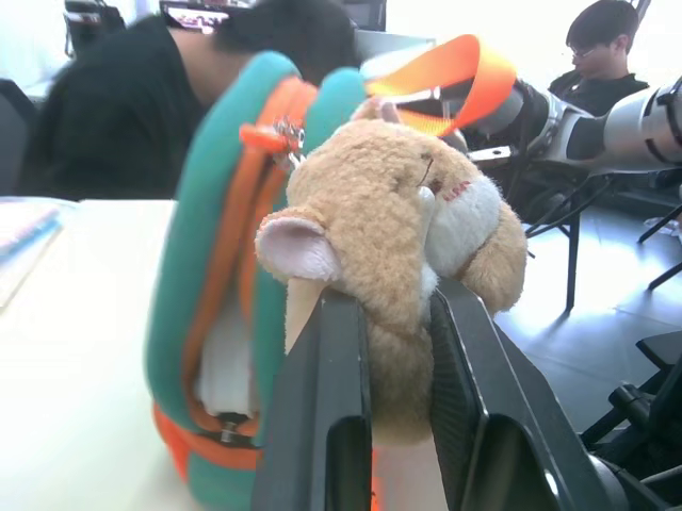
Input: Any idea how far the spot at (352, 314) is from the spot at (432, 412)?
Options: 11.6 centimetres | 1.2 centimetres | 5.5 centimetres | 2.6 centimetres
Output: 2.6 centimetres
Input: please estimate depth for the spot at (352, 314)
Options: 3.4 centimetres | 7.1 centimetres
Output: 7.1 centimetres
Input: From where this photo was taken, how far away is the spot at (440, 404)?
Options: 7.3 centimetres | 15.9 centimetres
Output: 7.3 centimetres
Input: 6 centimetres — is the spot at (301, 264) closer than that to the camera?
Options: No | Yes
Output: No
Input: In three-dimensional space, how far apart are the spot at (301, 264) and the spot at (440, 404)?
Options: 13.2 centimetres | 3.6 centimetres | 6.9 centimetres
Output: 3.6 centimetres
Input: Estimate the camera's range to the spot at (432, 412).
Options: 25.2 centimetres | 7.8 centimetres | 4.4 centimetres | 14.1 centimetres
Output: 7.8 centimetres
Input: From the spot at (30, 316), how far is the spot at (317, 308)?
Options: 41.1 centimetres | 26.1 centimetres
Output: 41.1 centimetres
